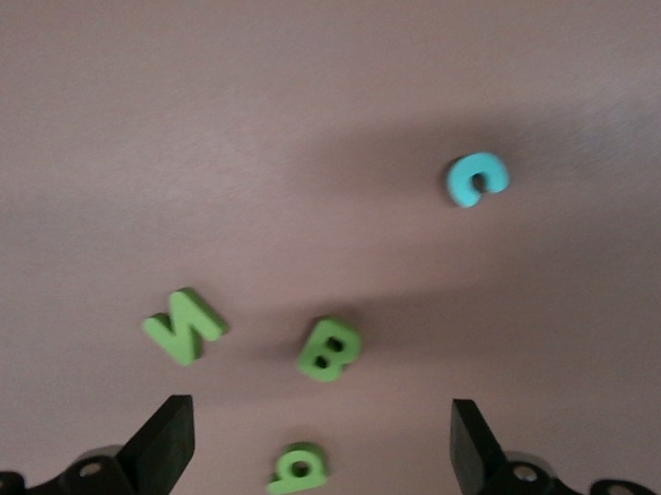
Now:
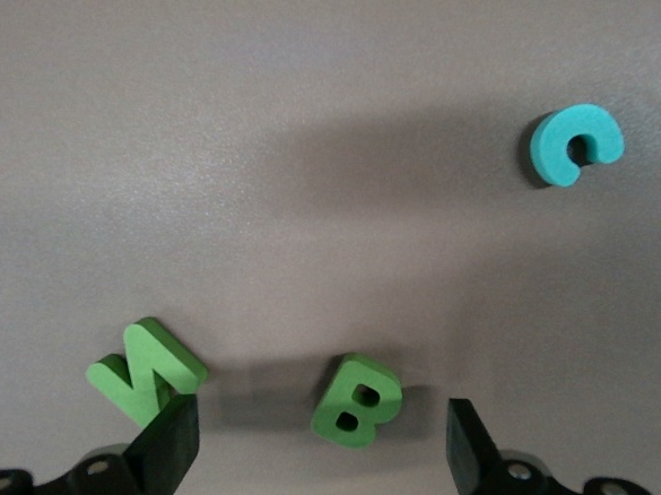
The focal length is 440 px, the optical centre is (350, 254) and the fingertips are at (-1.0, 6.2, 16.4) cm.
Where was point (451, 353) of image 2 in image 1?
[394, 317]
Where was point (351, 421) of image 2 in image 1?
[324, 362]
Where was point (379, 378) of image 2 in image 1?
[345, 332]
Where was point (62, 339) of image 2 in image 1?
[123, 302]
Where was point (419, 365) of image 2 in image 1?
[372, 324]
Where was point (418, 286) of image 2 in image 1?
[372, 270]
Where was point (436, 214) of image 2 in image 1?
[385, 221]
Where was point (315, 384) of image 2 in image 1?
[301, 335]
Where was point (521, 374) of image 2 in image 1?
[442, 333]
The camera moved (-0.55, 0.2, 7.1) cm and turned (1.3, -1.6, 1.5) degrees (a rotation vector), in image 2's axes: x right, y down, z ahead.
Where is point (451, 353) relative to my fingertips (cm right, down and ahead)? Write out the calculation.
Same point in image 1: (394, 317)
Lens distortion: small
Corrected for the turn = (394, 317) rotated by (-1.3, 1.6, -1.5) degrees = (408, 326)
Disparity in x = 408 − 451 = -43 px
Pixels from centre = 408 − 350 = 58 px
Depth = (focal length × move right − pixels from centre × move ahead) / disparity = (440 × (-0.55) − 58 × 7.1) / (-43) = (-242 − 411.8) / (-43) = -653.8 / (-43) = 15.2 cm
Right of the camera = (x − centre x) × depth / focal length = (451 − 350) × 15.2 / 440 = 3.5 cm
Down from the camera = (y − centre y) × depth / focal length = (353 − 254) × 15.2 / 440 = 3.4 cm
From the fingertips = (right, down, depth) − fingertips = (3.5, 3.4, 15.2) − (-1.0, 6.2, 16.4) = (4.5, -2.8, -1.2) cm
Between the fingers? no
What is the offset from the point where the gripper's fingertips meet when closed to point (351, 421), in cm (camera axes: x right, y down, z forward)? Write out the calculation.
Same point in image 1: (324, 362)
Lens distortion: small
Corrected for the turn = (324, 362) rotated by (-1.3, 1.6, -1.5) degrees = (339, 373)
Disparity in y = 373 − 421 = -48 px
Pixels from centre = 373 − 254 = 119 px
Depth = (focal length × move down − pixels from centre × move ahead) / disparity = (440 × 0.2 − 119 × 7.1) / (-48) = (88 − 844.9) / (-48) = -756.9 / (-48) = 15.8 cm
Right of the camera = (x − centre x) × depth / focal length = (351 − 350) × 15.8 / 440 = 0.0 cm
Down from the camera = (y − centre y) × depth / focal length = (421 − 254) × 15.8 / 440 = 6.0 cm
From the fingertips = (right, down, depth) − fingertips = (0.0, 6.0, 15.8) − (-1.0, 6.2, 16.4) = (1.0, -0.2, -0.6) cm
Between the fingers? yes
